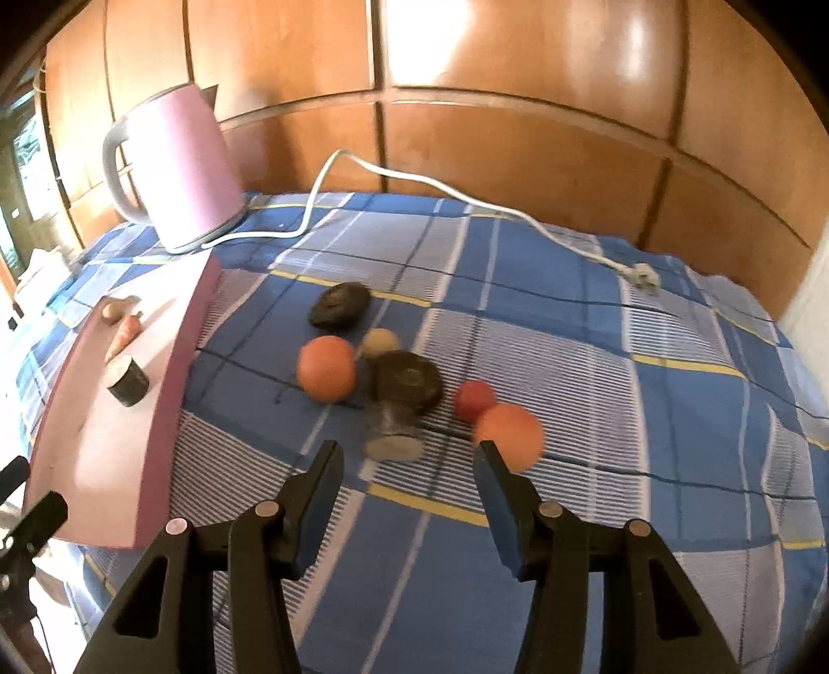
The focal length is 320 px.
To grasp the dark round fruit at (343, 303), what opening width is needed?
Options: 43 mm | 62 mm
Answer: 43 mm
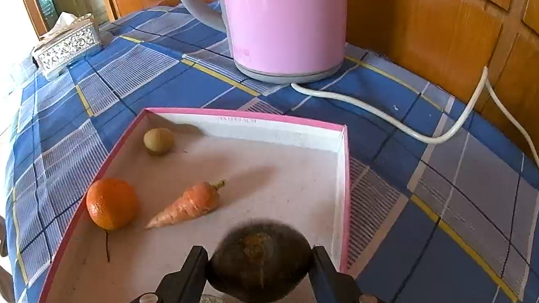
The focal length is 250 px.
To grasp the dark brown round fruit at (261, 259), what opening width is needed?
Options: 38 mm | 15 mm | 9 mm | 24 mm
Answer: 38 mm
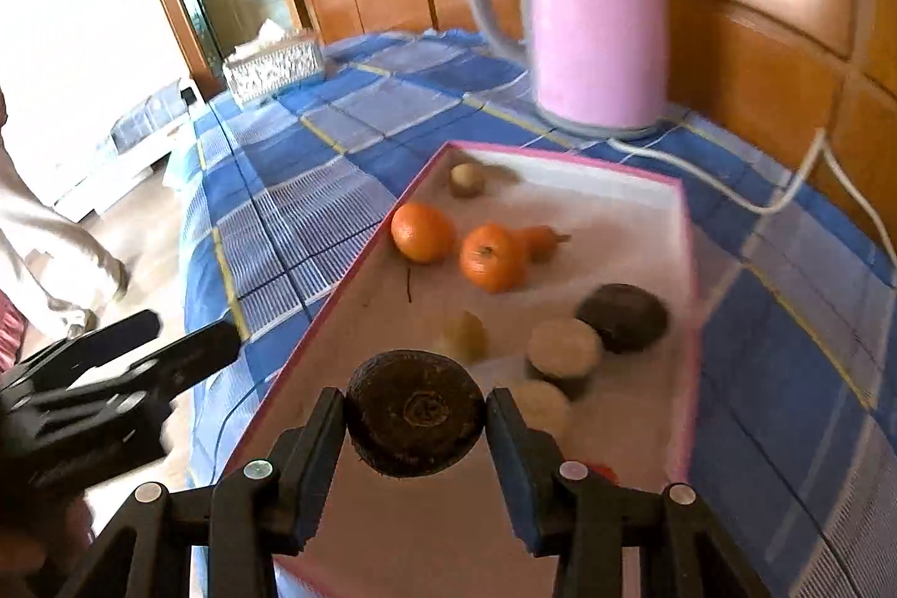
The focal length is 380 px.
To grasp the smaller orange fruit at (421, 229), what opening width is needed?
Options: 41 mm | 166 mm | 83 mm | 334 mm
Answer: 41 mm
